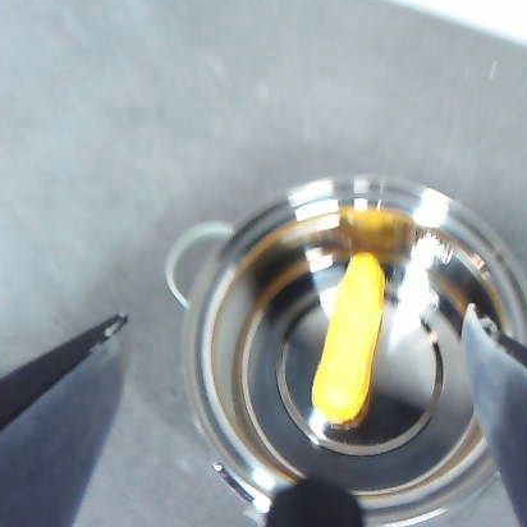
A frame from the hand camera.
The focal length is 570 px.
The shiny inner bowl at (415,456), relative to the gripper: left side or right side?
right
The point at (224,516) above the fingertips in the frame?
No.
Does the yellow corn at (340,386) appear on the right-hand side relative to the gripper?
Yes.
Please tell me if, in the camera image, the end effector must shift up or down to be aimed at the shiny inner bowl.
down
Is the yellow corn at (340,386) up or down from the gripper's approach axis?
Down.
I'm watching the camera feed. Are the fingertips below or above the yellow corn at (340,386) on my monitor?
Above.
